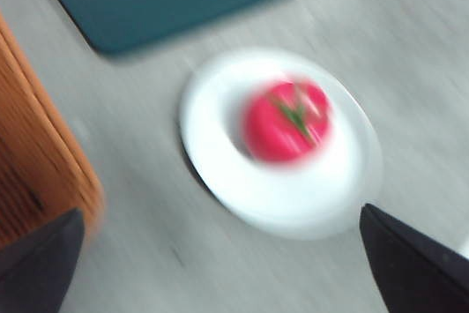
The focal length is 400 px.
Where does the wicker basket at (14, 169) sit laterally compared with the fingertips, in centimetres? Reply in plain English.
=> 15.5 cm left to line up with the wicker basket at (14, 169).
Say how far the tool tip is from the tomato at (286, 124). (in centimetres) Tell me briefly.
=> 20.5 cm, roughly.
What forward distance along the gripper's axis separates the fingertips from the wicker basket at (14, 169), in centimetres? Tell me briefly.
=> The wicker basket at (14, 169): 16.1 cm.
